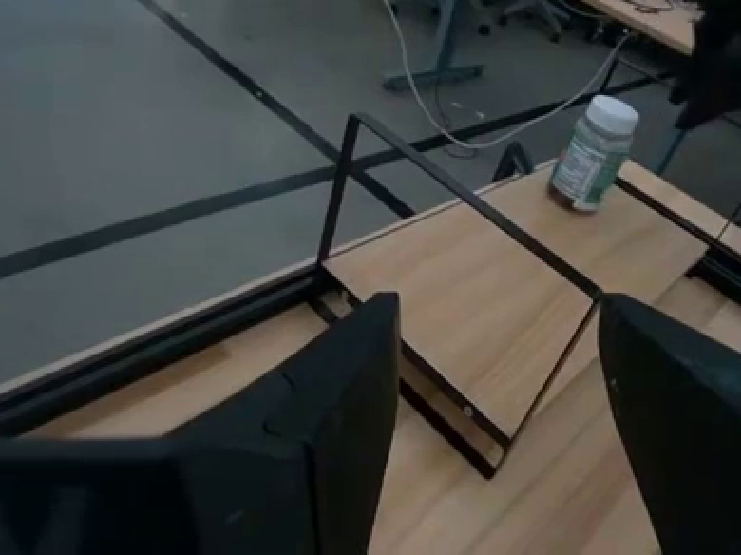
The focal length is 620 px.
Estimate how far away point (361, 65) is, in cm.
326.0
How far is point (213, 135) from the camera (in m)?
2.353
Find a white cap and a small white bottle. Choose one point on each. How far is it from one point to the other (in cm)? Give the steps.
White cap: at (610, 111), depth: about 62.0 cm
Small white bottle: at (589, 162), depth: about 63.2 cm
Offset across the image: about 5.4 cm
Depth offset = 63.2 - 62.0 = 1.2 cm
Straight-line distance = sqrt(offset across the image^2 + depth offset^2) = sqrt(5.4^2 + 1.2^2) = 5.5 cm
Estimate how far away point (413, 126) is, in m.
2.870
